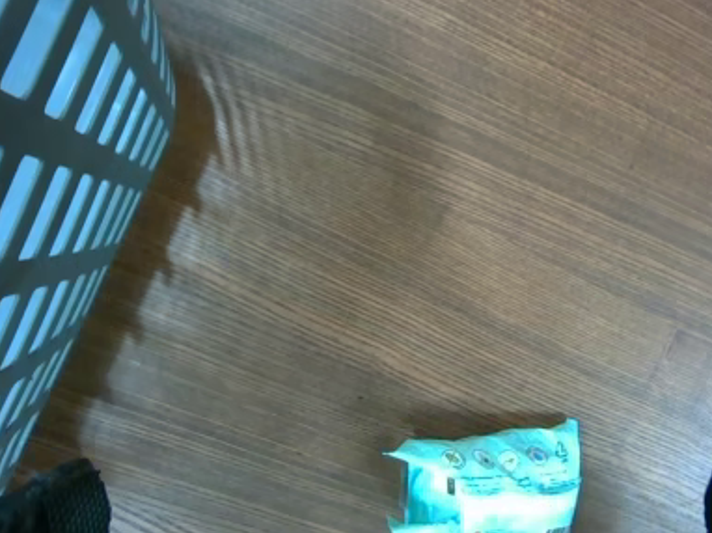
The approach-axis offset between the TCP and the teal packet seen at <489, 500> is 15.8 cm.
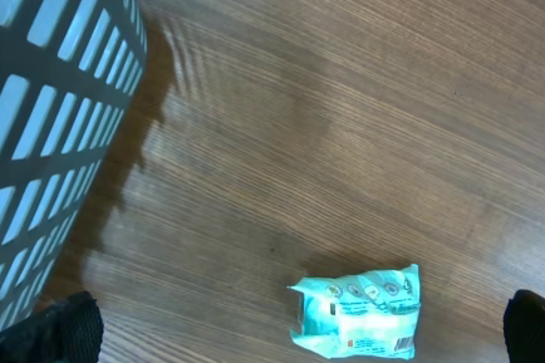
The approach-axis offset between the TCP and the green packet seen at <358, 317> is 16.1 cm.
